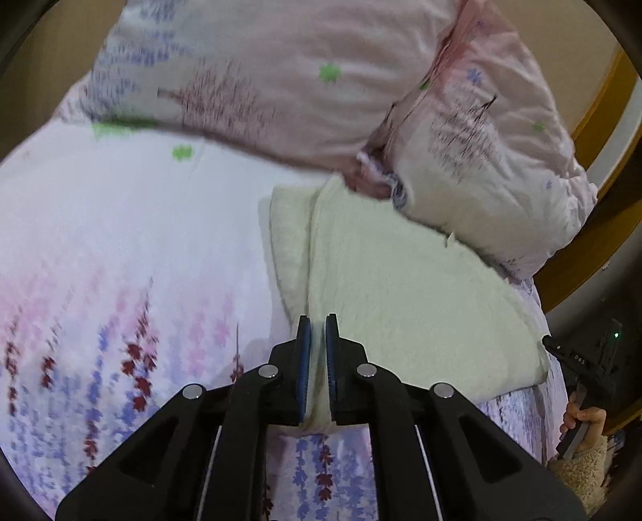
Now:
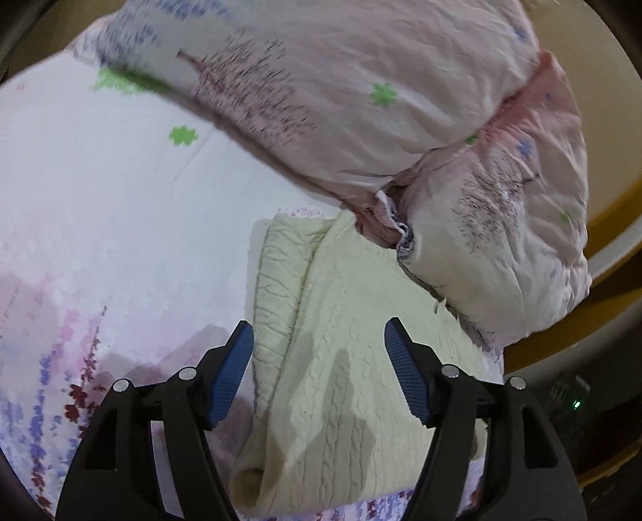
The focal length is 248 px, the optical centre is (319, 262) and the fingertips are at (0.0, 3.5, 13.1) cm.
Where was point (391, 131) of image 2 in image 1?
[347, 100]
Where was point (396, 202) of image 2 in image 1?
[381, 161]
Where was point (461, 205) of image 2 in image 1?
[435, 143]
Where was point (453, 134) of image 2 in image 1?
[404, 85]
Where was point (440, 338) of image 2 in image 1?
[461, 273]
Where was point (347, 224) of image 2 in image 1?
[335, 185]
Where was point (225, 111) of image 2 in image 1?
[210, 125]
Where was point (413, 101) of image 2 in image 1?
[357, 69]
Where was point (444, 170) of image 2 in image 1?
[410, 119]
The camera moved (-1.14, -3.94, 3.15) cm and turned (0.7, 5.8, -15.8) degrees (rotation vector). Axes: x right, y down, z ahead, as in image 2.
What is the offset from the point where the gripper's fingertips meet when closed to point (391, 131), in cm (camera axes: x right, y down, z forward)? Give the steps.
Match in image 1: (347, 100)
Lens distortion: too large to triangulate
Depth ≈ 19.5 cm
Right of the camera ≈ 6.5 cm
Down from the camera ≈ -11.9 cm
From the fingertips = (right, down, depth) - fingertips = (6.5, -11.9, 19.5) - (0.0, 3.5, 13.1) = (6.5, -15.4, 6.4) cm
Is that point where the fingertips would close? no
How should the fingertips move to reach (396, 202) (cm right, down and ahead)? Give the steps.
Match in image 1: (381, 161)
Lens distortion: too large to triangulate
Depth ≈ 31.7 cm
Right of the camera ≈ 10.4 cm
Down from the camera ≈ -8.1 cm
From the fingertips = (right, down, depth) - fingertips = (10.4, -8.1, 31.7) - (0.0, 3.5, 13.1) = (10.4, -11.6, 18.6) cm
Is that point where the fingertips would close? no
